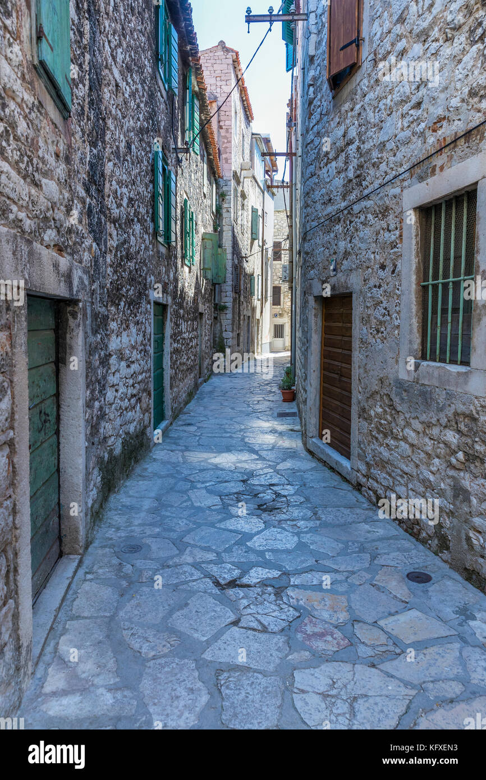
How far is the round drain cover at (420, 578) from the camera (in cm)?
355.5
